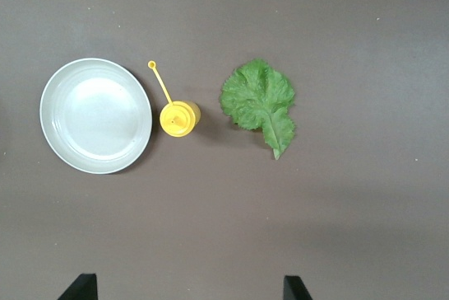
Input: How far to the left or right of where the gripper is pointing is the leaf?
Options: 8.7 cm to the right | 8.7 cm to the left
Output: 8.7 cm to the right
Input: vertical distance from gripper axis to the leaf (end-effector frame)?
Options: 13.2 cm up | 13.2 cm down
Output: 13.2 cm up
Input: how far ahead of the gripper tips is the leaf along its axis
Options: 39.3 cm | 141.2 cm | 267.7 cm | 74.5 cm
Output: 39.3 cm
